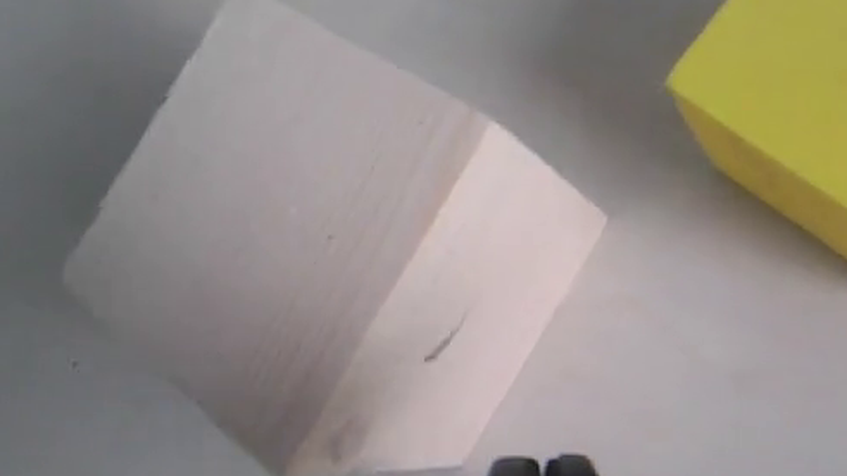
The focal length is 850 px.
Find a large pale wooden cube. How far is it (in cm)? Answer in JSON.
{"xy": [337, 252], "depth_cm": 17.1}
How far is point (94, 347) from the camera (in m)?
0.30
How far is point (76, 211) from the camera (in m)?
0.32
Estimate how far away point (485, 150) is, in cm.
16.8
